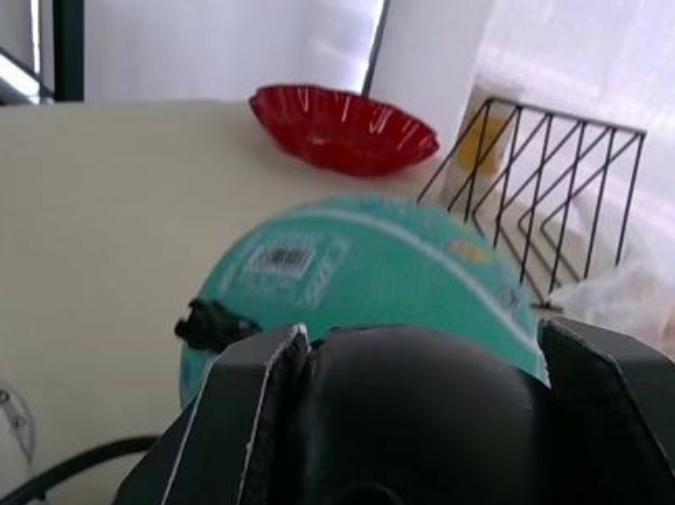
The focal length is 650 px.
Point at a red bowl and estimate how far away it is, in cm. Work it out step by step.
Pixel: (350, 151)
Edge pixels: (251, 108), (432, 153)
Apparent size = √((432 − 251)² + (153 − 108)²) = 187 px
Actual size ≈ 22.7 cm
Depth = focal length × actual size ÷ apparent size = 650 × 22.7 ÷ 187 = 78.9 cm
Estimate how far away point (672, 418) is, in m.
0.065
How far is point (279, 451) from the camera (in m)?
0.074
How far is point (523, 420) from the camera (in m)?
0.074
